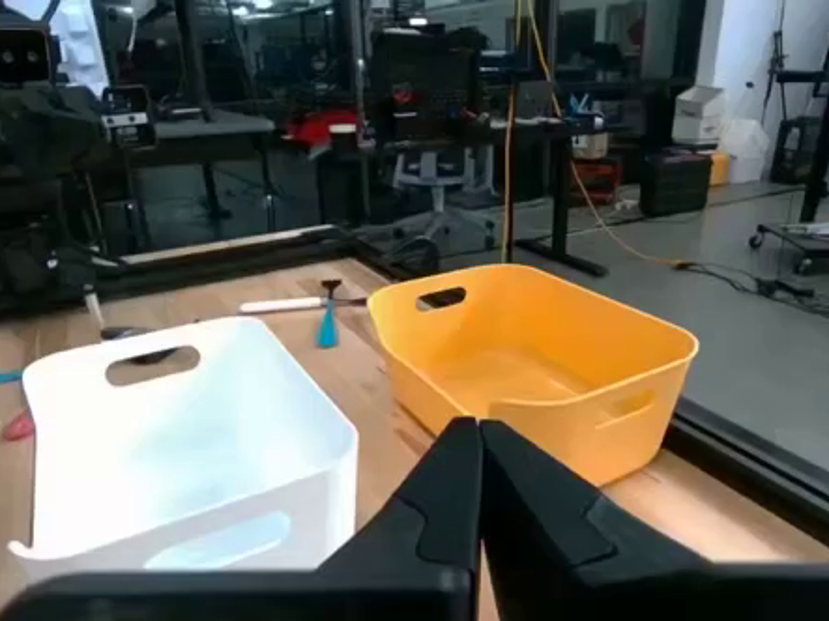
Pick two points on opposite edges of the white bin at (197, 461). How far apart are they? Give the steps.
Physical size ~ 16.4 cm
Edge pixels: (38, 452), (356, 439)
Apparent size = sqrt((356 - 38)**2 + (452 - 439)**2) = 318 px
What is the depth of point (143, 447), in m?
0.39
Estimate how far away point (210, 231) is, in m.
3.73
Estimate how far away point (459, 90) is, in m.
2.49
